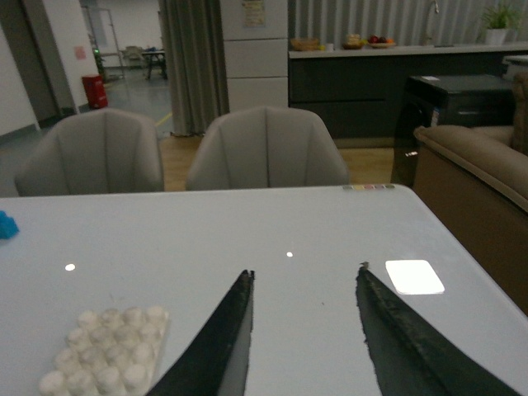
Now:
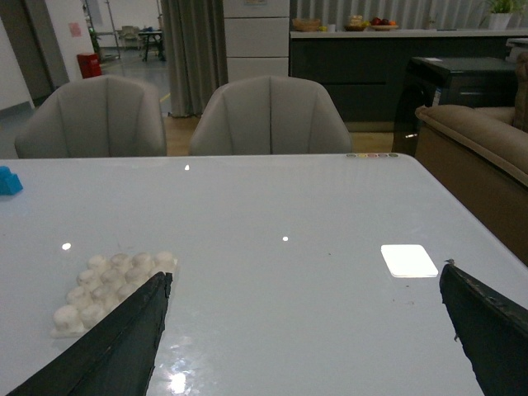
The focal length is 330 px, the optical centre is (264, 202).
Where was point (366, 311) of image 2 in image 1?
[358, 370]
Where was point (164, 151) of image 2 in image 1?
[162, 184]
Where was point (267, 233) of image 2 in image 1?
[260, 279]
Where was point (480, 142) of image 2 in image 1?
[479, 165]
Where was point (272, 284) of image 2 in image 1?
[263, 339]
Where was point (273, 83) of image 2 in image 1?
[269, 115]
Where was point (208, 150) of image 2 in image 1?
[204, 183]
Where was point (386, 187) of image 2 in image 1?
[382, 224]
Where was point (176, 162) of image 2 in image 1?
[173, 197]
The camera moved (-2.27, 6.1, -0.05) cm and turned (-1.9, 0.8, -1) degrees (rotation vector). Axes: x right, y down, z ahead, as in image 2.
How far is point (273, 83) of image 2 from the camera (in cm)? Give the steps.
Match in image 1: (269, 115)
Lens distortion: small
With the camera's turn undone = (269, 115) rotated by (1.9, -0.8, 1) degrees = (266, 103)
Disparity in y = 103 - 83 = 20 px
Pixels from centre = 103 - 202 = -99 px
Depth = (focal length · move down - pixels from centre · move ahead) / disparity = (330 · 6.1 - (-99) · (-0.05)) / 20 = (2013 - 4.95) / 20 = 2008.05 / 20 = 100.4 cm
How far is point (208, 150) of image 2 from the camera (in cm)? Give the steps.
Match in image 1: (204, 183)
Lens distortion: small
With the camera's turn undone = (204, 183) rotated by (1.9, -0.8, 1) degrees = (200, 171)
Disparity in y = 171 - 150 = 21 px
Pixels from centre = 171 - 202 = -31 px
Depth = (focal length · move down - pixels from centre · move ahead) / disparity = (330 · 6.1 - (-31) · (-0.05)) / 21 = (2013 - 1.55) / 21 = 2011.45 / 21 = 95.8 cm
